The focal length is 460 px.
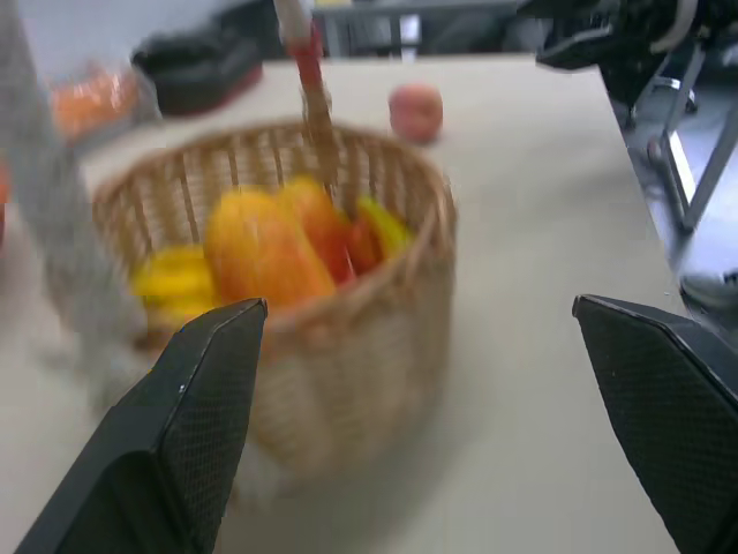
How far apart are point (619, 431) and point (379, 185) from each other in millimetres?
235

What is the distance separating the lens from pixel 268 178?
313mm

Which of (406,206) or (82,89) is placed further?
(82,89)

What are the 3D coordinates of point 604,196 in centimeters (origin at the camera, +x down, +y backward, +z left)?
(-6.7, -36.9, -19.3)

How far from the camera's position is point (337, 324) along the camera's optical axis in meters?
0.16

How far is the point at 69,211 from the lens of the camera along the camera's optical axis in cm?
12.2

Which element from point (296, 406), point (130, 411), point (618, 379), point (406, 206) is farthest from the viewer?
point (406, 206)

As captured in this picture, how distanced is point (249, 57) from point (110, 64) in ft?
0.62

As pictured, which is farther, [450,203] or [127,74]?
[127,74]

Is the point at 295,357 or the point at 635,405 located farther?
the point at 295,357

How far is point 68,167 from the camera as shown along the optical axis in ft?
0.39

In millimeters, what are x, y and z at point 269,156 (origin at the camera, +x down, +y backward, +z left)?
(-83, -307, 67)

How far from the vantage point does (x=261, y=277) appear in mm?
195

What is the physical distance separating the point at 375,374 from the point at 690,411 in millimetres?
127

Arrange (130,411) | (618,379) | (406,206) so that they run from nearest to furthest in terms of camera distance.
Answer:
(130,411) → (618,379) → (406,206)

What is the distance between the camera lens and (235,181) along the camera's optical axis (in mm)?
308

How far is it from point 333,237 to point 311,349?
0.373 feet

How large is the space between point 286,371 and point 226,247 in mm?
70

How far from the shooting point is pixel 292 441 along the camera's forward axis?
0.610ft

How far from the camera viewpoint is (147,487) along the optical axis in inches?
2.23

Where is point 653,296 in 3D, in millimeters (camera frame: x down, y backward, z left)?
(11, -282, -178)

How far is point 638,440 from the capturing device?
0.08 m

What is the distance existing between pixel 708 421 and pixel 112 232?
0.27m
